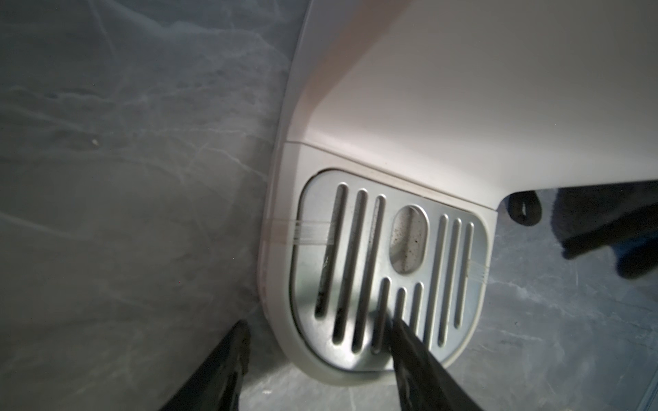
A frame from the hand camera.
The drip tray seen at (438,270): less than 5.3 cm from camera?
Nope.
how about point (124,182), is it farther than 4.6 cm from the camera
Yep.
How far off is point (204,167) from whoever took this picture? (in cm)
9 cm.
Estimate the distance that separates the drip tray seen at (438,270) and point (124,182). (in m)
0.13 m.
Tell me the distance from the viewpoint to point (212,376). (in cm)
6 cm.
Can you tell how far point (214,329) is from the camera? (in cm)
9 cm.
